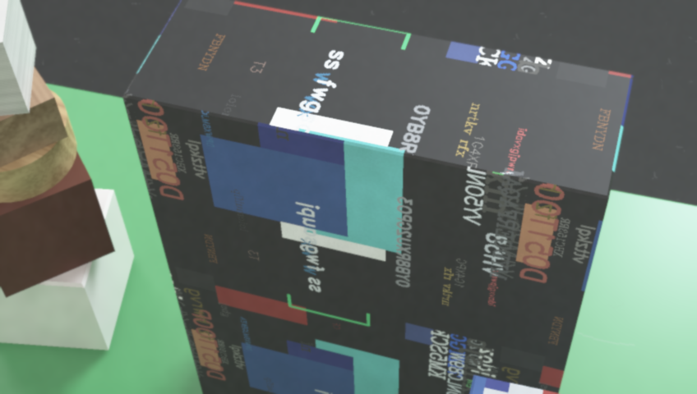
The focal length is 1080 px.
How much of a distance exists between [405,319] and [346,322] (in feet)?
0.09

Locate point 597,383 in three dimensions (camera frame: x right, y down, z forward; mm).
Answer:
(125, 94, 540)

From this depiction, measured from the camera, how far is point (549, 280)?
0.38m

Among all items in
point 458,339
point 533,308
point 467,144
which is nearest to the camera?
point 467,144

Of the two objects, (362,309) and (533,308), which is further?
(362,309)

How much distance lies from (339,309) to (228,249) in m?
0.05

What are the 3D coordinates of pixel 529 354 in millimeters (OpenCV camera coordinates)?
(70, 61, 417)

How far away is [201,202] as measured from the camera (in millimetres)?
405

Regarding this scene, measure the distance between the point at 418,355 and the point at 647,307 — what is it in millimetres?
180

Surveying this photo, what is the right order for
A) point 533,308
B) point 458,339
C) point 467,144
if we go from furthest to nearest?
point 458,339, point 533,308, point 467,144

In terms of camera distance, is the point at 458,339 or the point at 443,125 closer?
the point at 443,125

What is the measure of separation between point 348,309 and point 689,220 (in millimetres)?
259

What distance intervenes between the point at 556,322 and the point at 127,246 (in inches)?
10.68

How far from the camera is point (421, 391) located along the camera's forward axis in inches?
18.33

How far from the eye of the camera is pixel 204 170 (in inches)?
15.29

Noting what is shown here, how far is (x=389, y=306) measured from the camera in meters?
0.42

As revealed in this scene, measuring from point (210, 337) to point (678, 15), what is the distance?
1311 mm

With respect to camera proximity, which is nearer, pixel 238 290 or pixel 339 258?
pixel 339 258

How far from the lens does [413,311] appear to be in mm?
418

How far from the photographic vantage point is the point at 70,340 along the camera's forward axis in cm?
55.4

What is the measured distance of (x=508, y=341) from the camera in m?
0.41

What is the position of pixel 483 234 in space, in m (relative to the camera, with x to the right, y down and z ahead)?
(0.046, 0.013, 0.368)

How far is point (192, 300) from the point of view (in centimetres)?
46.4
